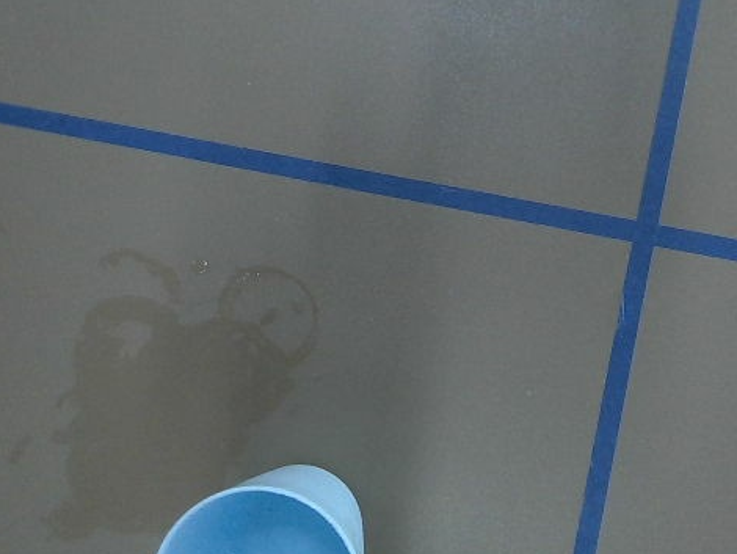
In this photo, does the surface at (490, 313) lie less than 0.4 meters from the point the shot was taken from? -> Yes.
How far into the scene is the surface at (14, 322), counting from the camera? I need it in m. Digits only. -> 0.358
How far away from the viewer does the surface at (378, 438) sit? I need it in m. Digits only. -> 0.339
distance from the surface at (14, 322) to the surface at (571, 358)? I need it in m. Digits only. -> 0.265
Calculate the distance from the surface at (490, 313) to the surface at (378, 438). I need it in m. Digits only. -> 0.078
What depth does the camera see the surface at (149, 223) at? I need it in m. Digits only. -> 0.352
